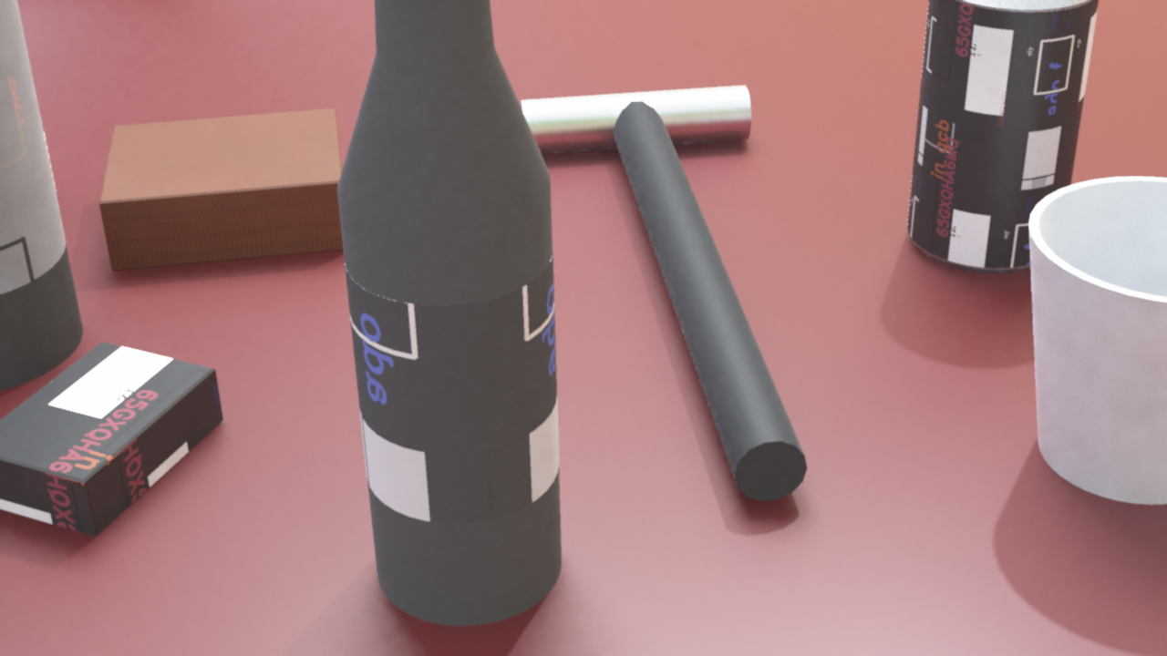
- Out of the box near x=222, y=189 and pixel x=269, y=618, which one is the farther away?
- the box near x=222, y=189
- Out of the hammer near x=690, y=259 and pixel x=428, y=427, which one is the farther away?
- the hammer near x=690, y=259
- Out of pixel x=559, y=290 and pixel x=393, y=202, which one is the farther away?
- pixel x=559, y=290
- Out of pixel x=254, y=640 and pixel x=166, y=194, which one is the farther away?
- pixel x=166, y=194
